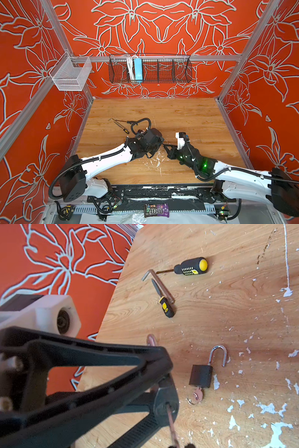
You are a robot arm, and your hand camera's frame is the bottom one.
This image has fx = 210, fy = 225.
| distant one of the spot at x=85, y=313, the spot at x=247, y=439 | The spot at x=85, y=313 |
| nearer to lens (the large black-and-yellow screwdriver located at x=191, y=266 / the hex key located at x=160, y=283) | The large black-and-yellow screwdriver |
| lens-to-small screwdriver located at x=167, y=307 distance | 416 millimetres |
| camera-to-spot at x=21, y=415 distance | 79 millimetres |
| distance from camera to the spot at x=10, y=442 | 72 millimetres |
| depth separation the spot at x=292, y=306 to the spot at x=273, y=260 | 45 millimetres |
